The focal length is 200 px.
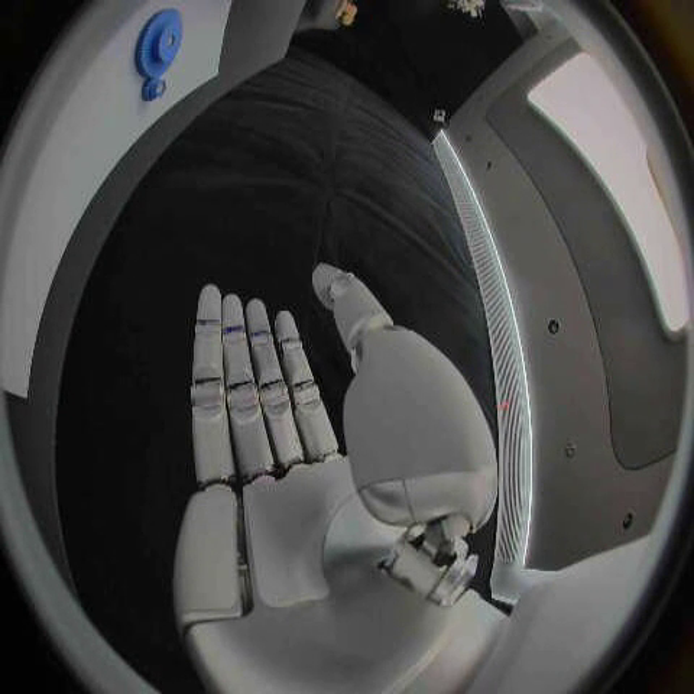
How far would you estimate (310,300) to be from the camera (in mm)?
628
